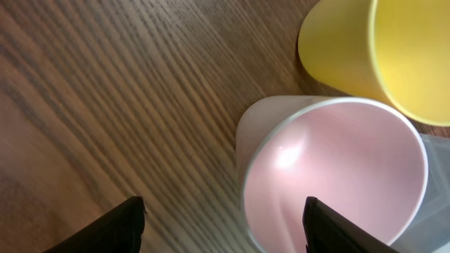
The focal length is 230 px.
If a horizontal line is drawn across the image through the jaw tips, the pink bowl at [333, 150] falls above it.
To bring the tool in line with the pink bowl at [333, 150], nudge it right.
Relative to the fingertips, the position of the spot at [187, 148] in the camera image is higher.
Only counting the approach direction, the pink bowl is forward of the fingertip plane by 4.9 cm.
